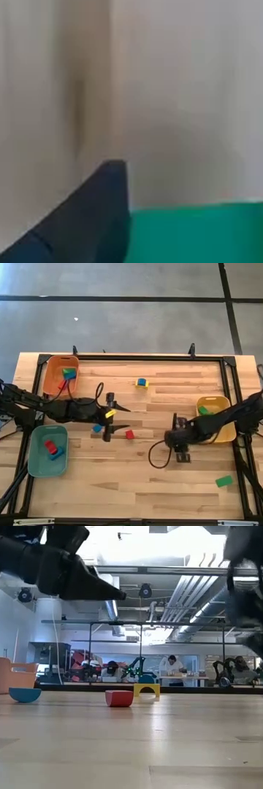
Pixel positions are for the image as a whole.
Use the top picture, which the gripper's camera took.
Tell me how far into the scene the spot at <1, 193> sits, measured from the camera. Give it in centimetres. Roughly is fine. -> The spot at <1, 193> sits about 13 cm away.
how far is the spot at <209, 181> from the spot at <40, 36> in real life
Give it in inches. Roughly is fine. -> That's roughly 2 in.
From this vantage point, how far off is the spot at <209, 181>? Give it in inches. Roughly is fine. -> It's roughly 5 in from the lens.
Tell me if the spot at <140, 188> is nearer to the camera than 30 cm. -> yes
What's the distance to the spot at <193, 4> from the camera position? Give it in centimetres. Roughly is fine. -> Around 12 cm.
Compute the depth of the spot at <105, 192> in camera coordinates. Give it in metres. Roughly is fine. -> Close to 0.09 m.
